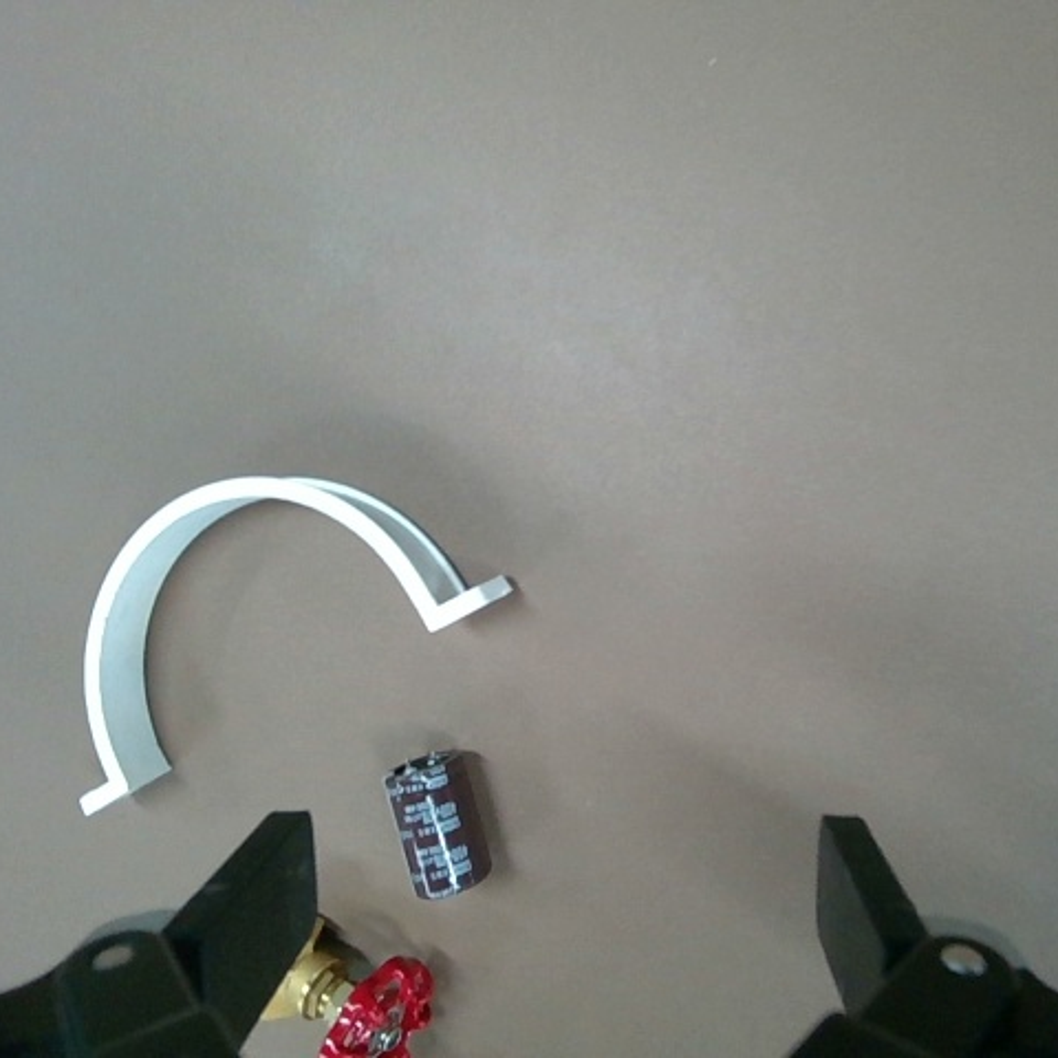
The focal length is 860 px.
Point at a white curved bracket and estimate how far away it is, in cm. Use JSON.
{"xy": [124, 631], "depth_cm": 34.4}
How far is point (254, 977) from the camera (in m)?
0.13
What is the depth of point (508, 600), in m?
0.32
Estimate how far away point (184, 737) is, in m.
0.36
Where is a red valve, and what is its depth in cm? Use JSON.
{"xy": [382, 1015], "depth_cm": 30.3}
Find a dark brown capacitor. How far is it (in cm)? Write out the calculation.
Location: (437, 823)
Endpoints: (401, 836), (479, 814)
Span in the image = √((479 − 401)² + (836 − 814)²) = 81 px
Physical span ≈ 2.9 cm
Depth = focal length × physical span / span in the image = 860 × 2.9 / 81 = 30.8 cm
